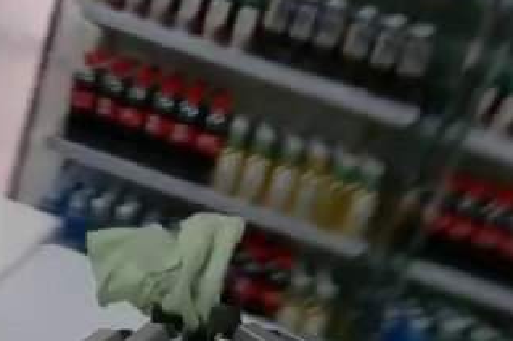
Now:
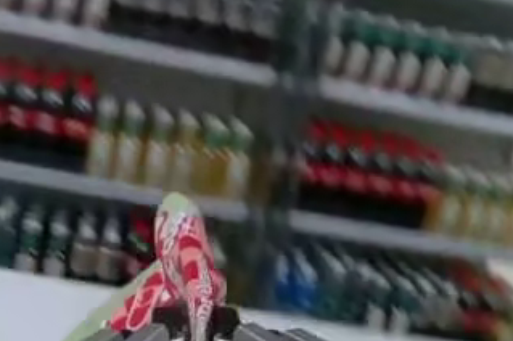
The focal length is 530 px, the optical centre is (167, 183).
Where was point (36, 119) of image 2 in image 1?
[170, 128]
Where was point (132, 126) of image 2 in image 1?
[261, 148]
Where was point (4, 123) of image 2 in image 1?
[139, 127]
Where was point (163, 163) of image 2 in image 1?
[286, 189]
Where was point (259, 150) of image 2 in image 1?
[389, 191]
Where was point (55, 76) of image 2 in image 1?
[193, 90]
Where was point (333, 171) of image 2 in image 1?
[465, 224]
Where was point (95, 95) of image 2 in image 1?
[229, 113]
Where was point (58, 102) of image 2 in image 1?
[193, 115]
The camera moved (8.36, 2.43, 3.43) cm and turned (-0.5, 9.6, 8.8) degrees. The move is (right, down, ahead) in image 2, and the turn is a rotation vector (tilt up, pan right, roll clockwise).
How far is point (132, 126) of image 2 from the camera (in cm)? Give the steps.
Same point in image 1: (261, 148)
Lens distortion: small
Without the rotation = (261, 148) rotated by (0.5, -9.6, -8.8) degrees = (165, 137)
Shift in x = 165 - 132 = 33 px
Pixels from centre = 165 - 167 = -2 px
Depth = (focal length * move right - pixels from centre * move ahead) / shift = (530 * 8.36 - (-2) * 3.43) / 33 = (4430.8 - (-6.86)) / 33 = 4437.66 / 33 = 134.5 cm
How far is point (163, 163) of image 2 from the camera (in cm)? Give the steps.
Same point in image 1: (286, 189)
Lens distortion: small
Without the rotation = (286, 189) rotated by (0.5, -9.6, -8.8) degrees = (195, 173)
Shift in x = 195 - 163 = 32 px
Pixels from centre = 195 - 167 = 28 px
Depth = (focal length * move right - pixels from centre * move ahead) / shift = (530 * 8.36 - 28 * 3.43) / 32 = (4430.8 - 96.04) / 32 = 4334.76 / 32 = 135.5 cm
